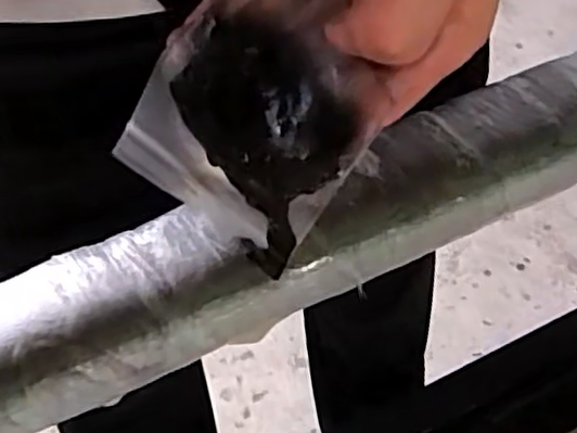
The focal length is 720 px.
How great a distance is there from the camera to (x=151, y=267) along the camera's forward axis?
1.059 ft

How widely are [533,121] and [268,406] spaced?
85.4cm

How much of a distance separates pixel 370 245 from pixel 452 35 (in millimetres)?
128

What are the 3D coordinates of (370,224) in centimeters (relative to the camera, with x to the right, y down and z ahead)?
(3.9, 0.4, 33.2)

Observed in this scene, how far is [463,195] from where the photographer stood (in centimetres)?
34.3

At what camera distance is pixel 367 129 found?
0.753 ft

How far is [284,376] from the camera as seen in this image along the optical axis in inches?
45.00

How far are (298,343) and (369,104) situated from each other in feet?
3.159

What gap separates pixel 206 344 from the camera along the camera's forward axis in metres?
0.328

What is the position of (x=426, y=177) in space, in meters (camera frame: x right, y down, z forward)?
(0.067, -0.018, 0.340)

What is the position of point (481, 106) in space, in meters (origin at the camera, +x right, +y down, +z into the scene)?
(0.100, -0.056, 0.367)

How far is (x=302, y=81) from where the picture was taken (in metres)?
0.240

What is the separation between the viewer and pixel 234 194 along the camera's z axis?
246 millimetres

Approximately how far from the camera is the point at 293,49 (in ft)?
0.799

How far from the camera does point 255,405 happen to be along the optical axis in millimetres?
1124

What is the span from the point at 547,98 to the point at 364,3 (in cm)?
18.4
